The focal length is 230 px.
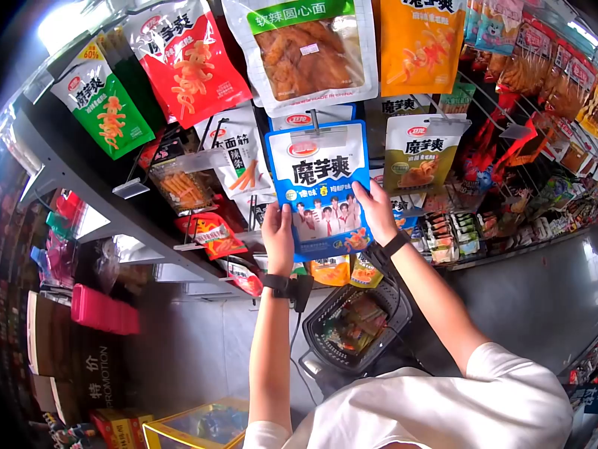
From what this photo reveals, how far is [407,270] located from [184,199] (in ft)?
1.849

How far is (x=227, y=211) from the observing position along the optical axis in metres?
0.771

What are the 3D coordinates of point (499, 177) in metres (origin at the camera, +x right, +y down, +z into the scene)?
(0.652, -0.167, 0.534)

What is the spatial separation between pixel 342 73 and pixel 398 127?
5.97 inches

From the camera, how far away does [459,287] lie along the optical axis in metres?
1.304

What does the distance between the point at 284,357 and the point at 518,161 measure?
40.38 inches

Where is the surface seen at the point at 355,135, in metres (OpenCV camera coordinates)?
(0.093, -0.154, 0.367)

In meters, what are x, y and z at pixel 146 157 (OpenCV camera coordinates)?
(-0.376, -0.166, 0.457)

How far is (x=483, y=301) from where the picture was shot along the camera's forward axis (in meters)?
1.178

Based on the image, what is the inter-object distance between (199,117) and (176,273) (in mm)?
1141

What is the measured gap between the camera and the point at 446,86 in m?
0.298

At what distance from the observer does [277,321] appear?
349 millimetres

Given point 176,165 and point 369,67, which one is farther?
point 176,165

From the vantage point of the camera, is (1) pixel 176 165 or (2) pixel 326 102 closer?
(2) pixel 326 102

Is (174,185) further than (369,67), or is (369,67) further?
(174,185)

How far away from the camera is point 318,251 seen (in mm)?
460

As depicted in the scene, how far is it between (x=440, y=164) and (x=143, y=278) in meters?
2.308

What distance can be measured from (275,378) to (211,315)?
5.003 feet

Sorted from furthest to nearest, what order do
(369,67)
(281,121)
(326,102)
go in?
(281,121)
(326,102)
(369,67)

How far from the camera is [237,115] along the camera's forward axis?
428 millimetres

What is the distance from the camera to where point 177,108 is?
32.7cm

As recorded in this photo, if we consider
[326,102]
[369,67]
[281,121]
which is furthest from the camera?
[281,121]

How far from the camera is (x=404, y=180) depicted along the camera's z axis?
48.8cm
